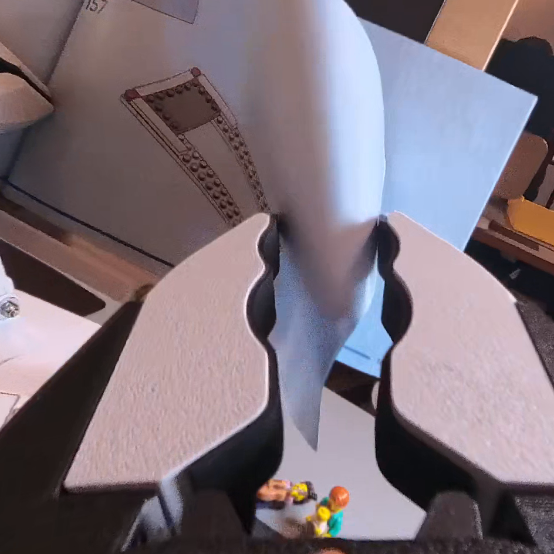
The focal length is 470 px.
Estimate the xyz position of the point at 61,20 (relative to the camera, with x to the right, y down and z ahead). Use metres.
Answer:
(-0.089, -0.110, 0.205)

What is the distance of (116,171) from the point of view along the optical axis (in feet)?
0.651

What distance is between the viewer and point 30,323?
0.387 meters

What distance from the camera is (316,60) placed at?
12.8cm

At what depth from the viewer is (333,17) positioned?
0.129m

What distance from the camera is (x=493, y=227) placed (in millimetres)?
1385

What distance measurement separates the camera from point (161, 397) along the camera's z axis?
0.078 meters

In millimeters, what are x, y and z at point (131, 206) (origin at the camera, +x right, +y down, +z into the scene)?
(-57, -30, 197)

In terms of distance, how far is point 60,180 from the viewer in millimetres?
207

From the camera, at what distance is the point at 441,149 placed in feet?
0.564

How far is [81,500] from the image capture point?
0.066m
